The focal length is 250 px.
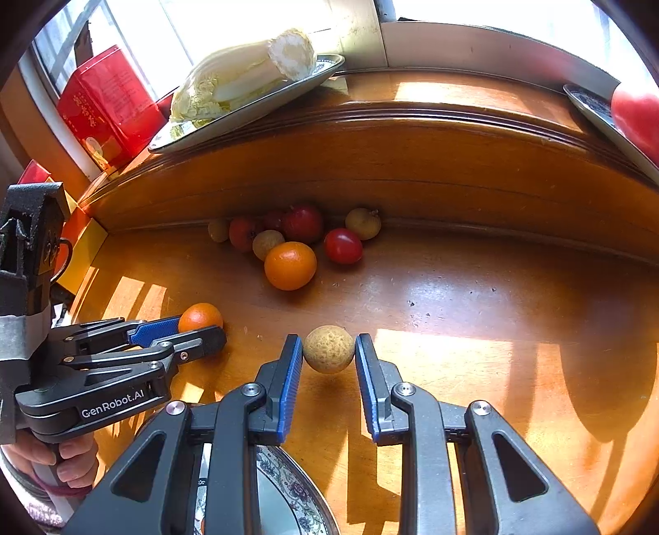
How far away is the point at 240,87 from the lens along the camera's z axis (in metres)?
0.113

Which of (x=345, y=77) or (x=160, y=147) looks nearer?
(x=160, y=147)

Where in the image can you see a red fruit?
(635, 119)

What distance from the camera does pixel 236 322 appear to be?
0.182 metres

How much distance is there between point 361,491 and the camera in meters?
0.103

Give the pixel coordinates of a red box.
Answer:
[107,102]

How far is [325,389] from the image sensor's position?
14.1 centimetres

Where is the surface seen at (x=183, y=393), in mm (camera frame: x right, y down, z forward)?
(-115, 92, 159)

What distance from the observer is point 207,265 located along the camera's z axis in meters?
0.223

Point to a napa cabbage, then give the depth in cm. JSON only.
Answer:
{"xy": [243, 78], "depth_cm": 10.7}

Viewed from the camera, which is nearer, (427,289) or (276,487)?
(276,487)

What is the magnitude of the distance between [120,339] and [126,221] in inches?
11.53

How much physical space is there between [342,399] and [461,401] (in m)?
0.070

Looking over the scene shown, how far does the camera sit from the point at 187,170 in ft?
0.630

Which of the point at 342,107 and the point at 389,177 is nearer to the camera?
the point at 342,107

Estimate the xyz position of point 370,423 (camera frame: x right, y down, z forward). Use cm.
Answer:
(1.3, 4.8, 7.3)

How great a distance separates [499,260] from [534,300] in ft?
0.132

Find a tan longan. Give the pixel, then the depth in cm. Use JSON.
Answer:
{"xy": [329, 349], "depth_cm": 11.2}

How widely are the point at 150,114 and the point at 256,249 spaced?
31.2cm

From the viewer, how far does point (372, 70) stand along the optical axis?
16.6 cm

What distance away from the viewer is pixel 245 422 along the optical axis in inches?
2.52
